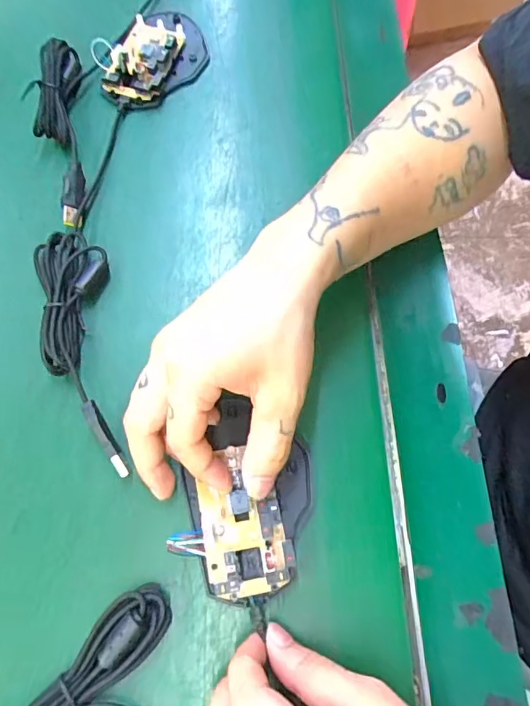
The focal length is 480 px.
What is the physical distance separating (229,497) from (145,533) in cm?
5.5

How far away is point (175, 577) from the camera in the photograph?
0.266 m

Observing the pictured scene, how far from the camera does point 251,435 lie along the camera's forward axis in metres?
0.240

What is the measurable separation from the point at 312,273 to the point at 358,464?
120 millimetres

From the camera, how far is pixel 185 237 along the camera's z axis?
0.341 m

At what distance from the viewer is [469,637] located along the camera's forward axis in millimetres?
251

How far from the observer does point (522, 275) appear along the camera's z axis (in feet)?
4.033

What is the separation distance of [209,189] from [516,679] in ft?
1.155

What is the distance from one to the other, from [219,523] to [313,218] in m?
0.176

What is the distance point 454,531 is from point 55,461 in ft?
0.787

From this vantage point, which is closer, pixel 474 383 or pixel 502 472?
pixel 502 472

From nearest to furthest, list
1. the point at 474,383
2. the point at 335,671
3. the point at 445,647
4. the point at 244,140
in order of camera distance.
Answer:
1. the point at 335,671
2. the point at 445,647
3. the point at 244,140
4. the point at 474,383

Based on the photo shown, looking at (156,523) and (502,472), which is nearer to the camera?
(156,523)

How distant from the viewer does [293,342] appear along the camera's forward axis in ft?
0.785

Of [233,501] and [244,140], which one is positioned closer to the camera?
[233,501]

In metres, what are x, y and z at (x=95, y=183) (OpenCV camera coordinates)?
(-0.125, -0.124, 0.351)

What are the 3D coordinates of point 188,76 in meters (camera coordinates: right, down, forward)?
(-0.064, -0.231, 0.400)

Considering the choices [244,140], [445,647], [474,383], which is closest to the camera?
[445,647]

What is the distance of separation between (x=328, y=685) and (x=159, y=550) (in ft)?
0.367

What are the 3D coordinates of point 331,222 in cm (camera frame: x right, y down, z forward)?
(3.6, -6.9, 25.5)

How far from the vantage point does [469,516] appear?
0.895 feet

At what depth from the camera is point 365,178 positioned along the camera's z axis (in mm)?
274

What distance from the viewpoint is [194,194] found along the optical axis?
350mm
